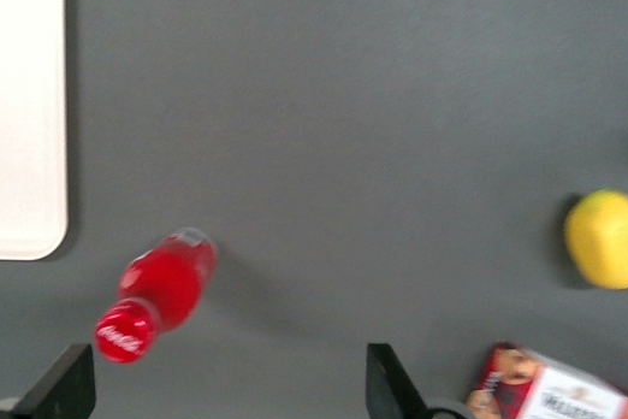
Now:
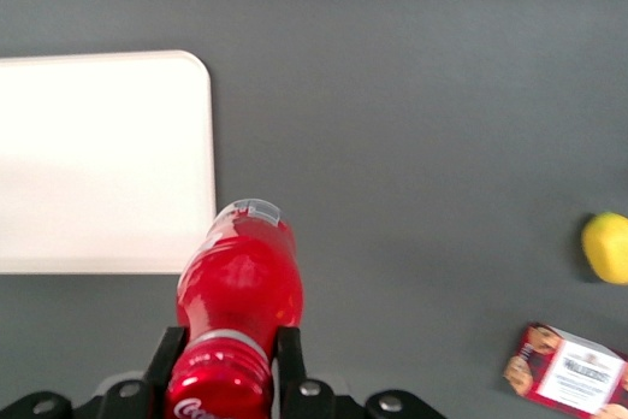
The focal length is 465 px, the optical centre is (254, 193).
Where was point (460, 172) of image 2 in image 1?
[407, 133]
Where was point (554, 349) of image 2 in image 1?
[529, 381]
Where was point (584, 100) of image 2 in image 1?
[570, 41]
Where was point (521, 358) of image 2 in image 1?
[485, 392]
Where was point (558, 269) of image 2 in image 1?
[535, 269]
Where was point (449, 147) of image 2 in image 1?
[392, 97]
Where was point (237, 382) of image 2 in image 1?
moved
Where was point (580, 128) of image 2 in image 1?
[565, 79]
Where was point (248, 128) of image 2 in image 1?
[119, 59]
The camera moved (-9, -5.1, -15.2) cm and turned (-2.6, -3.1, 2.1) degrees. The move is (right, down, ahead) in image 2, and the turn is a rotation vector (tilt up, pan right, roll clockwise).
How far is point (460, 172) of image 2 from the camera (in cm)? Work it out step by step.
Same point in image 1: (407, 133)
Lens distortion: small
Without the rotation = (407, 133) rotated by (2.6, 3.1, -2.1) degrees = (434, 104)
Parallax in y = 104 − 172 = -68 px
Pixels from centre = 104 − 193 = -89 px
Depth = (focal length × move down − pixels from centre × move ahead) / parallax = (465 × (-5.1) − (-89) × (-15.2)) / (-68) = (-2371.5 − 1352.8) / (-68) = -3724.3 / (-68) = 54.8 cm
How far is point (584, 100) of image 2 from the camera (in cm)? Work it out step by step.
Same point in image 1: (570, 41)
Lens distortion: small
Without the rotation = (570, 41) rotated by (2.6, 3.1, -2.1) degrees = (608, -2)
Parallax in y = -2 − 100 = -102 px
Pixels from centre = -2 − 193 = -195 px
Depth = (focal length × move down − pixels from centre × move ahead) / parallax = (465 × (-5.1) − (-195) × (-15.2)) / (-102) = (-2371.5 − 2964) / (-102) = -5335.5 / (-102) = 52.3 cm
